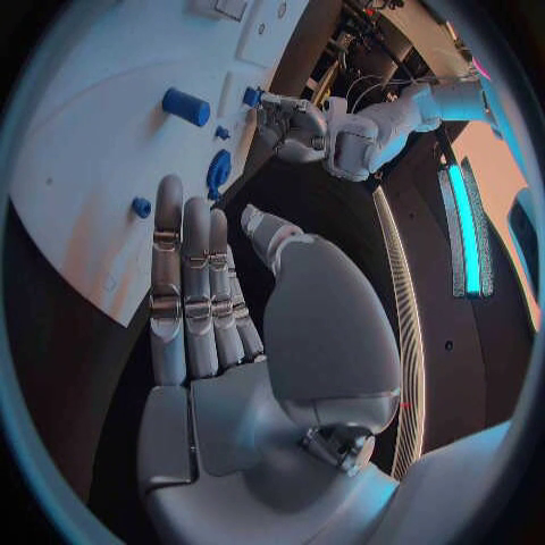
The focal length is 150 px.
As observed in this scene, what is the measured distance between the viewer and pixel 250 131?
297 mm

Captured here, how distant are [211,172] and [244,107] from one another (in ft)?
0.35

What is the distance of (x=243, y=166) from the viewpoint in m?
0.40

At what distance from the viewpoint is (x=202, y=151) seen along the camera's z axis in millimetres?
180

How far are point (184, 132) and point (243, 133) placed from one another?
0.613ft

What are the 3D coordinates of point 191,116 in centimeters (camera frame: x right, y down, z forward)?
(-5.5, -8.8, 8.0)

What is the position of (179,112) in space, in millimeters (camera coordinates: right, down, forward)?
(-66, -95, 80)

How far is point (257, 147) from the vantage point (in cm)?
42.1

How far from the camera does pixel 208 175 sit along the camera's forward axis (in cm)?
22.8

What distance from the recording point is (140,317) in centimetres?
22.2

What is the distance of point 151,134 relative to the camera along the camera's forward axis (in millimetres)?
85

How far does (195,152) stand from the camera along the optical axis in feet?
0.55

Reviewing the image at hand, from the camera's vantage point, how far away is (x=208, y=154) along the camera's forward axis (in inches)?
7.81

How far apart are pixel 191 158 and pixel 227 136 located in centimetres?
6.6

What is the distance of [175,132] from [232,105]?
0.355 feet

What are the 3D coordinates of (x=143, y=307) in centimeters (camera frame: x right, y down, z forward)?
(-23.1, 5.2, 22.6)
